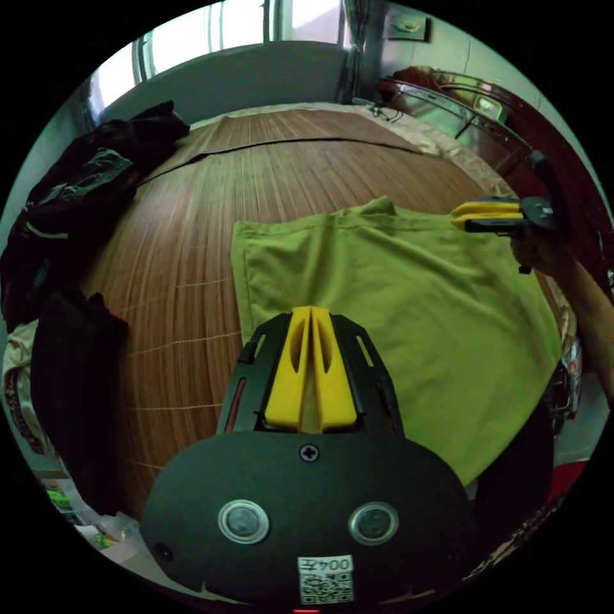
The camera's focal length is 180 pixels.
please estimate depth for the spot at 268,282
0.204 meters
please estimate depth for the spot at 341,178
0.334 meters
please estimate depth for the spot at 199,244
0.253 meters
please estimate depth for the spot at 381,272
0.228 meters
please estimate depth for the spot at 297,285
0.206 meters
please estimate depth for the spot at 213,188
0.313 meters
